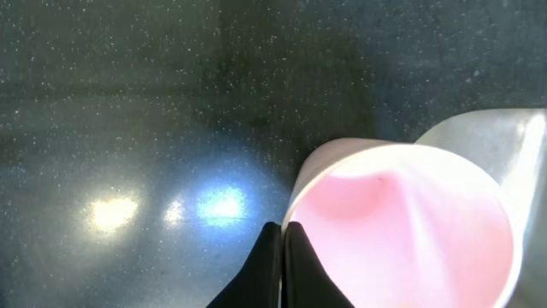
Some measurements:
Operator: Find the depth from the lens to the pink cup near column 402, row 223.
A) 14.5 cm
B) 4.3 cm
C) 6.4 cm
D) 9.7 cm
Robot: A
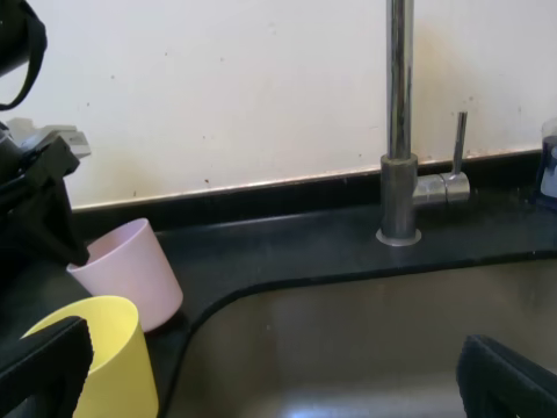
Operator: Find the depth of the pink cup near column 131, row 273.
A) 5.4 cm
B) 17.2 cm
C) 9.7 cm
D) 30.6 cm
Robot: D
